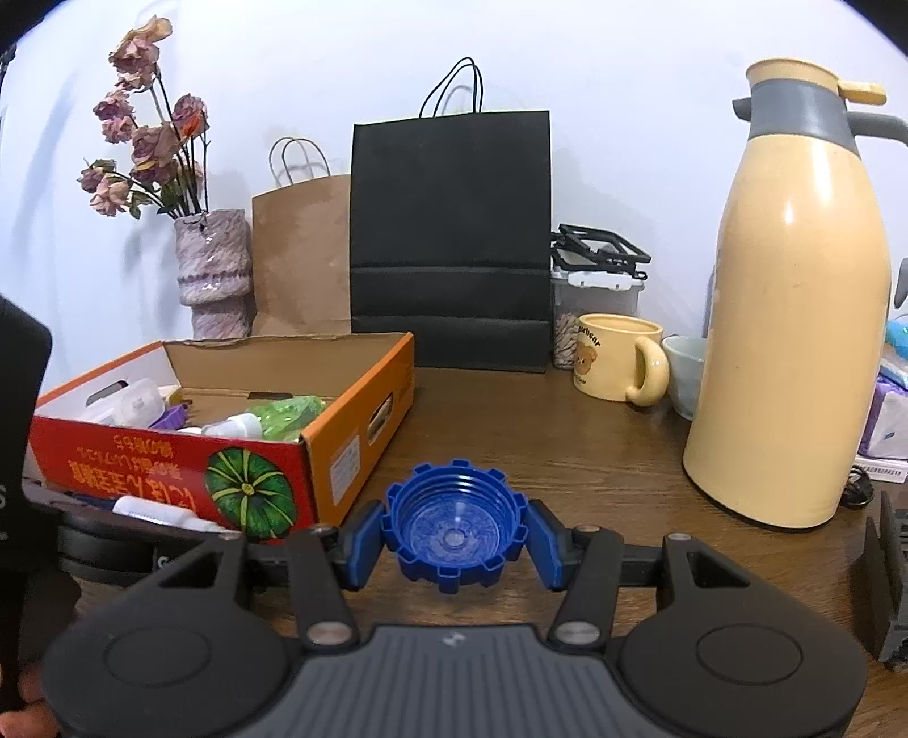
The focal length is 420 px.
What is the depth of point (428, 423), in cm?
37.8
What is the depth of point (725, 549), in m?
0.206
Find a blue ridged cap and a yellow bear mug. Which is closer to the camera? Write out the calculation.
Blue ridged cap: at (452, 524), depth ~ 14.5 cm
Yellow bear mug: at (622, 362), depth ~ 40.5 cm
Compare the depths: 14.5 < 40.5
Closer to the camera: blue ridged cap
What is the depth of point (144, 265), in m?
0.706
